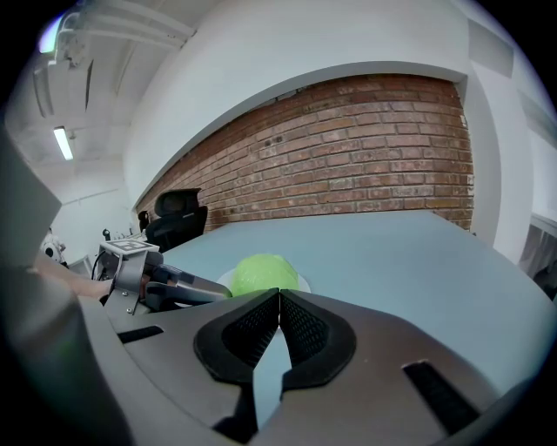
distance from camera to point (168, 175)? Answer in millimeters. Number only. 1196
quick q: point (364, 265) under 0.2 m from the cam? no
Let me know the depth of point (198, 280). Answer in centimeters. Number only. 14.1
